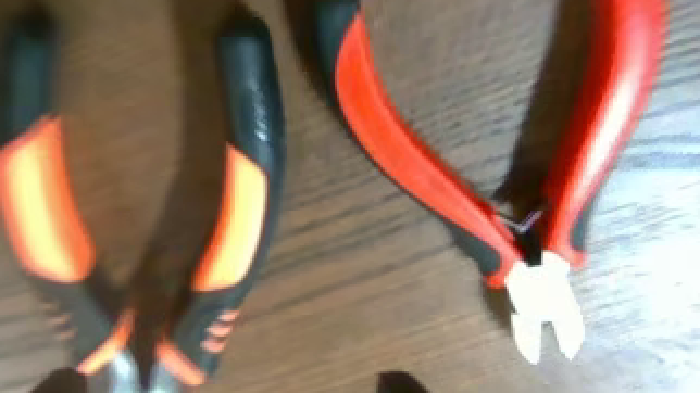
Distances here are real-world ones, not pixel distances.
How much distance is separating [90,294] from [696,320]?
156 mm

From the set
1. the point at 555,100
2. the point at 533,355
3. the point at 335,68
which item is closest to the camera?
the point at 335,68

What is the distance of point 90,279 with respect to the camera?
0.17m

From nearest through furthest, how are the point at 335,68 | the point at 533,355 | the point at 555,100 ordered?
the point at 335,68
the point at 555,100
the point at 533,355

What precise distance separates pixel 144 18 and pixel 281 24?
31mm

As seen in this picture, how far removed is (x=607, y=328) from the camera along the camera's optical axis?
0.657 feet

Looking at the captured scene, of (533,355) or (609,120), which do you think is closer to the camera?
(609,120)

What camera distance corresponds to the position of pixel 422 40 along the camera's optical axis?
0.16 meters

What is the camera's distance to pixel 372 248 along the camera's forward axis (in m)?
0.18

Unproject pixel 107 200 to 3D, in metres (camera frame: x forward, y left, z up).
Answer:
(0.170, 0.061, -0.001)

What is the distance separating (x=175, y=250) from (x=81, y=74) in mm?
51

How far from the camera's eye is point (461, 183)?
0.17 meters

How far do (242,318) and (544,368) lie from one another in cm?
8.2

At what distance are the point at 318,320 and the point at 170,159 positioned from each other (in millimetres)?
59

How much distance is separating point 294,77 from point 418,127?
0.104 ft

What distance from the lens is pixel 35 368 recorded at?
0.624 feet

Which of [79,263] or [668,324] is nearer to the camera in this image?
[79,263]

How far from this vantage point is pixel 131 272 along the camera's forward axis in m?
0.18

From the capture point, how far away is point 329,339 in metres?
0.19

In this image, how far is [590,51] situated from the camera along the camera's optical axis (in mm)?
164

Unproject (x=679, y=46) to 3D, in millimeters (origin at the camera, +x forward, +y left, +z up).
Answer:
(169, -72, 34)

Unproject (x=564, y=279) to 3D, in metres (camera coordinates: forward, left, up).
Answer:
(0.181, -0.050, -0.019)
